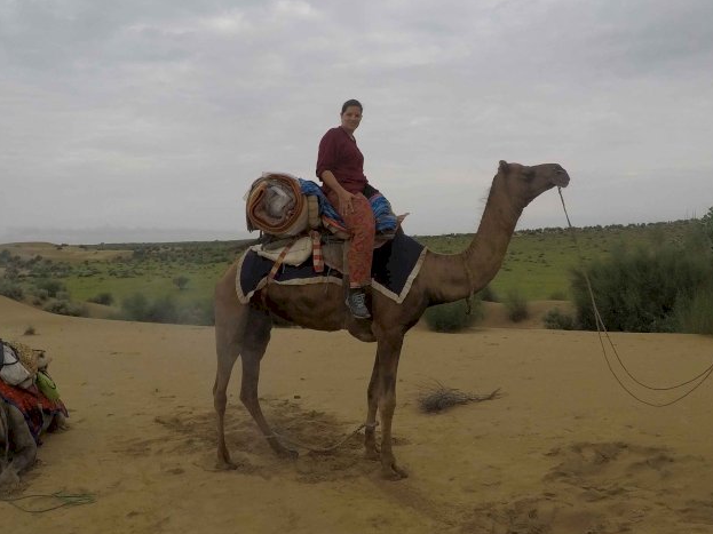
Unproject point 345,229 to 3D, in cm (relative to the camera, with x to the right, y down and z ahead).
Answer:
(-10, -34, 633)

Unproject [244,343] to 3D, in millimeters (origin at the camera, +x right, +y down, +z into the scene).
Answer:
(-1185, 812, 7401)

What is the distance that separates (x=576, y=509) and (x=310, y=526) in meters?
2.09

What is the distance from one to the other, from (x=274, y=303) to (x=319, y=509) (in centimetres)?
200

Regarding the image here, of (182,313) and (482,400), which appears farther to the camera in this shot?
(182,313)

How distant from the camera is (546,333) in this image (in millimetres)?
14487

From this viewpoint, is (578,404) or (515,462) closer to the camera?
(515,462)

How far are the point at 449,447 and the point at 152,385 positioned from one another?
5361mm

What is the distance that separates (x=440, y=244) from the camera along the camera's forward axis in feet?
200

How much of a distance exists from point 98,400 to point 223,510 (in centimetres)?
471

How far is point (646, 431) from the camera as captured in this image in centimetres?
724

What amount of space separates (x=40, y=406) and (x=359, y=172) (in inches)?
170

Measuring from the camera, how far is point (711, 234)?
55.1ft

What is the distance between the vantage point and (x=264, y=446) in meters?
7.56

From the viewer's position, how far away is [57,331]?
1712 cm

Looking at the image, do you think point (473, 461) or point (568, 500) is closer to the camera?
point (568, 500)

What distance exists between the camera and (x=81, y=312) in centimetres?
2271

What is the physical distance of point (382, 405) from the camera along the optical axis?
21.0 feet

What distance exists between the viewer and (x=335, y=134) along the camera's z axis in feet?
21.1

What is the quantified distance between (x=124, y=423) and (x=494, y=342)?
7.48 metres

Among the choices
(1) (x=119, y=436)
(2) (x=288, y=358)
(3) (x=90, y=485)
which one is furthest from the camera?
(2) (x=288, y=358)

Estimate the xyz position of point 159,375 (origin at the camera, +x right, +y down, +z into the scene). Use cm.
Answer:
(-323, 178, 1153)

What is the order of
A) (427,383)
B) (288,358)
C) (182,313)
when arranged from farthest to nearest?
1. (182,313)
2. (288,358)
3. (427,383)
